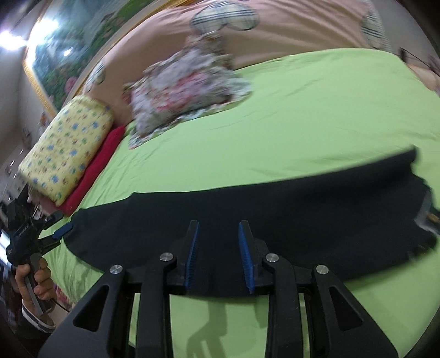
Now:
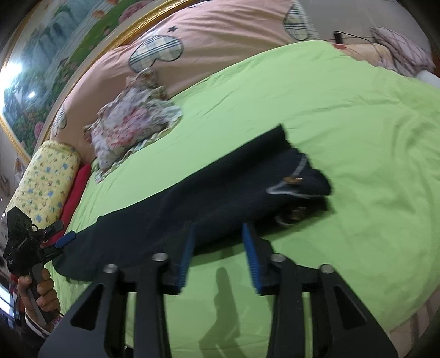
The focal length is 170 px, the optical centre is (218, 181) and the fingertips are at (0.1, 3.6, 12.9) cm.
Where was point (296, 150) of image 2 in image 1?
[420, 181]
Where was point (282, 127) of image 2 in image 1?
[415, 149]
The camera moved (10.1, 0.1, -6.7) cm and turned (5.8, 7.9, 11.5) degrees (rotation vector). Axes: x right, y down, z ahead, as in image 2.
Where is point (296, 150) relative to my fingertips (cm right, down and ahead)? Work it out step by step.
In image 1: (420, 181)
Lens distortion: too large to triangulate
Depth by eye ≈ 16.1 cm
Right of the camera ≈ 8.1 cm
Down from the camera ≈ -3.2 cm
Offset = (right, down, depth) − fingertips = (8.1, -3.2, 16.1) − (0.1, 3.6, 12.9) = (8.0, -6.8, 3.2) cm
Between the fingers? no
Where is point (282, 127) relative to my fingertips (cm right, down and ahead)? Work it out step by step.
In image 1: (415, 149)
Lens distortion: too large to triangulate
Depth by eye ≈ 16.6 cm
Right of the camera ≈ 6.9 cm
Down from the camera ≈ -5.8 cm
Offset = (right, down, depth) − fingertips = (6.9, -5.8, 16.6) − (0.1, 3.6, 12.9) = (6.8, -9.4, 3.7) cm
Between the fingers? no
